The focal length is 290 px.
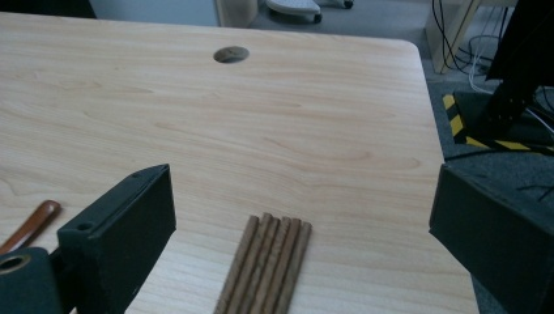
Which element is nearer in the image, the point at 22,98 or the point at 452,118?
the point at 22,98

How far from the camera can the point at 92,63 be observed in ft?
1.276

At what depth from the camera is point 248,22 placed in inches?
73.76

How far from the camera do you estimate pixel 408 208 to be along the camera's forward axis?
0.708ft

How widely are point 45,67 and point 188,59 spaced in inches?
7.78

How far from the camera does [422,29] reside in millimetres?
1745

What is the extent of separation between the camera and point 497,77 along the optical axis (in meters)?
1.099

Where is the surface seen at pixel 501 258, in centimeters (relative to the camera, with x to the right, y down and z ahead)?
(5.4, 2.4, 6.7)

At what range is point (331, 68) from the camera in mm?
358

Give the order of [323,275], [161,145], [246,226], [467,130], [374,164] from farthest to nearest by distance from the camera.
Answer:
[467,130]
[161,145]
[374,164]
[246,226]
[323,275]

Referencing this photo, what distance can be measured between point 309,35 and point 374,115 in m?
0.199

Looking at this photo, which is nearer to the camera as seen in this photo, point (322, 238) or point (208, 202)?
point (322, 238)

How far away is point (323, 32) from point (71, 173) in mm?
1781

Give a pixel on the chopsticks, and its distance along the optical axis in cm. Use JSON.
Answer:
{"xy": [268, 266], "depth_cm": 18.3}

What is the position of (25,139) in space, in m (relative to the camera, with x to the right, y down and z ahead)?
(-0.253, -0.017, 0.285)

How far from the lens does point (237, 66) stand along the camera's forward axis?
0.369 metres

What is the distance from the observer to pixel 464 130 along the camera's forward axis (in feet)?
3.665

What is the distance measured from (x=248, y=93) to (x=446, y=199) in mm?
270
